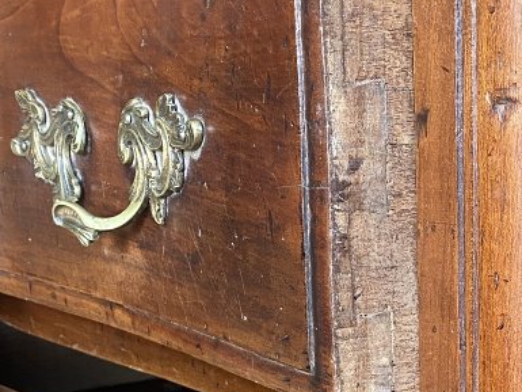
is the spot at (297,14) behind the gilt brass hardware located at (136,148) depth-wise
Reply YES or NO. NO
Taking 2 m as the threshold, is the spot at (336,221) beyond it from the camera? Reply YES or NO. NO
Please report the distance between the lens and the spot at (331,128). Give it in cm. 80.3 cm
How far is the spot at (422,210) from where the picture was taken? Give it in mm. 829 mm
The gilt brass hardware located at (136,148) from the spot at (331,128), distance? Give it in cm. 15.8 cm
